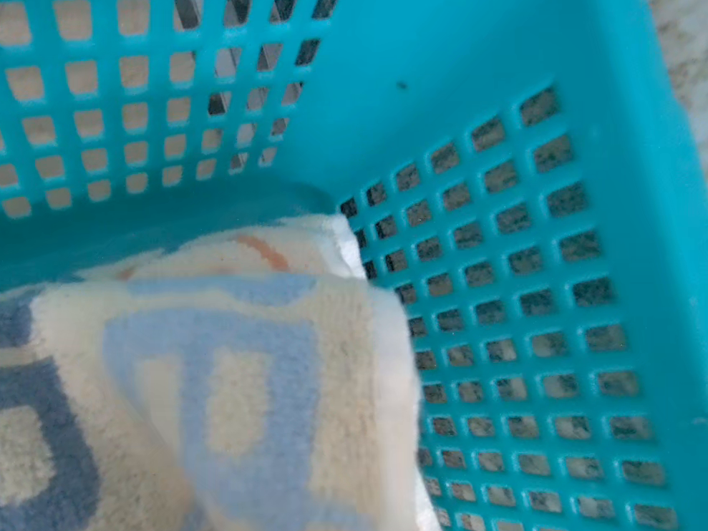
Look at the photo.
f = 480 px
Please compute the straight-line distance between the spot at pixel (517, 518) and the towel at (269, 430). -> 9.9 centimeters
Tell me the distance between the camera and the basket at (627, 117). -> 10.8 centimeters
how far apart the spot at pixel (376, 509) and the basket at (627, 117) -> 8.8 centimeters
Estimate the camera's range to the towel at (269, 430). -> 8.3 centimeters
Between the spot at pixel (517, 518) and the spot at pixel (568, 273), which is further from where the shot was taken? -> the spot at pixel (517, 518)
closer to camera: the spot at pixel (492, 360) or the spot at pixel (11, 154)? -> the spot at pixel (11, 154)
Tell me: the spot at pixel (44, 163) or the spot at pixel (376, 509), which is nearer the camera? -> the spot at pixel (376, 509)
Between the spot at pixel (568, 273) and the spot at pixel (492, 360), how far is it? -> 3.3 centimeters
